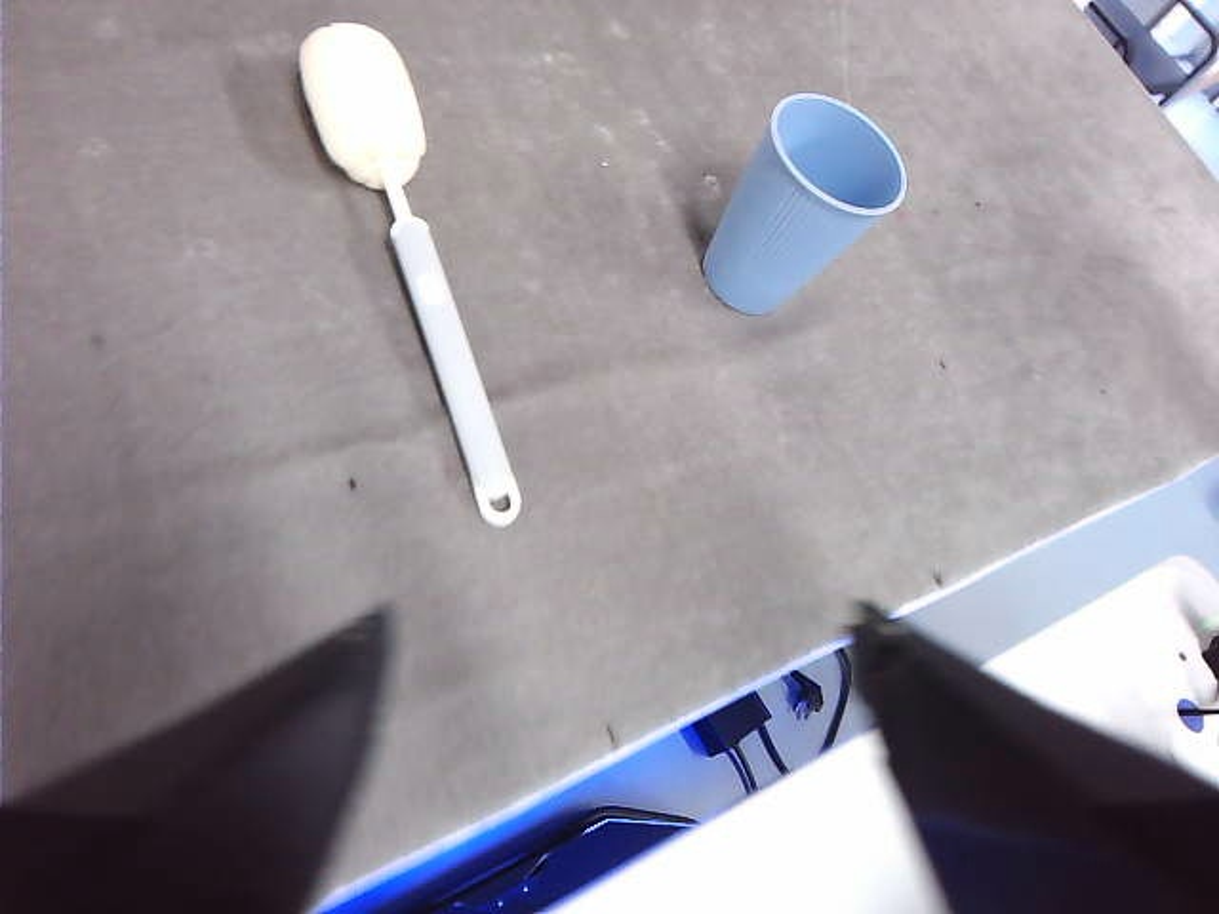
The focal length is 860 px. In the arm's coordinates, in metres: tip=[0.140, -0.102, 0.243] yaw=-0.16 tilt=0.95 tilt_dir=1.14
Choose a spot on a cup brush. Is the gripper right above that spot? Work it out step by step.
Cup brush: at (410, 248)
Where the gripper would land: (403, 839)
Offset right in the picture ~ -0.033 m
Offset up in the picture ~ 0.268 m
Picture right, in the arm's axes = (cos(yaw), sin(yaw)) = (cos(-0.16), sin(-0.16)) = (0.987, -0.159)
Picture up, in the arm's axes = (-sin(yaw), cos(yaw)) = (0.159, 0.987)
Move = offset right * picture right + offset up * picture up = -0.033 * (0.987, -0.159) + 0.268 * (0.159, 0.987) = (0.010, 0.270) m
Target = tip + move = (0.140, -0.102) + (0.010, 0.270) = (0.150, 0.168) m
Length of the move = sqrt(0.010**2 + 0.270**2) = 0.270 m
Lined up (within 0.02 m)? 0.270 >= 0.02, so no
